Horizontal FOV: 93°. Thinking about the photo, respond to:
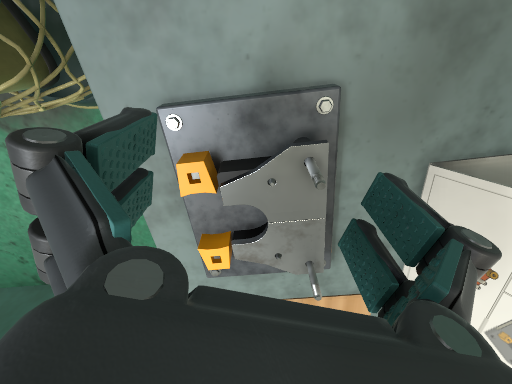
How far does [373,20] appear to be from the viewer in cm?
20.7

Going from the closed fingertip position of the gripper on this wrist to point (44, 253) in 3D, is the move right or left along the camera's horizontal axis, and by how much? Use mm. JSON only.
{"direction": "left", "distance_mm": 69}

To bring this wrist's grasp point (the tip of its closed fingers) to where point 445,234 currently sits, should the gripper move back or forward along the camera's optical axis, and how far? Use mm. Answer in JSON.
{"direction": "back", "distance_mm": 42}

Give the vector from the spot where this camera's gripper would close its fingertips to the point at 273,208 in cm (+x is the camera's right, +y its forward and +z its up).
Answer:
(1.4, 10.7, -1.8)

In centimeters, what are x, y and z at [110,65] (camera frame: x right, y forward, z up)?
(-13.4, 22.5, 11.6)

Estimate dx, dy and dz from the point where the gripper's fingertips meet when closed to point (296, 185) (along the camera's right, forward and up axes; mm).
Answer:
(35, 94, 4)

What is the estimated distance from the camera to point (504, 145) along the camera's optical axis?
10.30 inches

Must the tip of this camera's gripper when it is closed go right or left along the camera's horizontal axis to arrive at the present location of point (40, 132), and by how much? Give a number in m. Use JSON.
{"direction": "left", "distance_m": 0.061}

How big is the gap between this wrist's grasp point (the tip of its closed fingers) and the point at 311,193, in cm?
11.0

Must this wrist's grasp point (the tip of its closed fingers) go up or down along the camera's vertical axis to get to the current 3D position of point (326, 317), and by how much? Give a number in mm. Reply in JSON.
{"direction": "down", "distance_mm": 25}

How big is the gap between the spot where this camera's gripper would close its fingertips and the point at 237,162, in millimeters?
118

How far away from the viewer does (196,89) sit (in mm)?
235

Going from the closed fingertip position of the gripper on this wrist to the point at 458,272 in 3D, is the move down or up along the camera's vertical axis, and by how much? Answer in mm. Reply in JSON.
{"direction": "down", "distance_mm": 23}

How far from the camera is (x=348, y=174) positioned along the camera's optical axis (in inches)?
11.01

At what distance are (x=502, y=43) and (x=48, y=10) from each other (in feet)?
3.420

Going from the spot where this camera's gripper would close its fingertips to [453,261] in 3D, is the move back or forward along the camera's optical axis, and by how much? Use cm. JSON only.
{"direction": "back", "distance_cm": 6.1}

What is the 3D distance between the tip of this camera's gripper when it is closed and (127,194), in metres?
0.062

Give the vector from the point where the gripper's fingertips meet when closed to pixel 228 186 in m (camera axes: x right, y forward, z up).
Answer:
(-0.028, 0.095, 0.003)

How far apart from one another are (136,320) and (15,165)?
0.061m

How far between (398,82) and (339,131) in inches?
2.63
